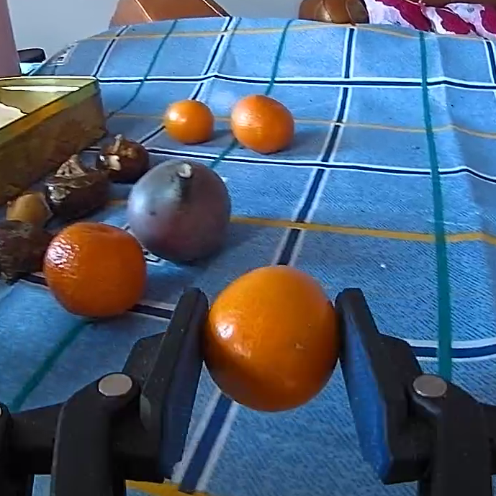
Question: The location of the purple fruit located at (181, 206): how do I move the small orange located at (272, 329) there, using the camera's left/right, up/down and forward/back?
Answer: Left 0.040m, up 0.023m, forward 0.101m.

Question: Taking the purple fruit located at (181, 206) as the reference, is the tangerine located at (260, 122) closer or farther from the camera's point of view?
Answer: Farther.

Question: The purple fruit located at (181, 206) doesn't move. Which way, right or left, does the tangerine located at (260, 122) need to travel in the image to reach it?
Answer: Left.

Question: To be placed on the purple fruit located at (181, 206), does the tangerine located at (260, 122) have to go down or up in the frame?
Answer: Down.

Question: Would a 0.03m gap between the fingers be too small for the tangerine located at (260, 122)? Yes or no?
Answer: Yes.

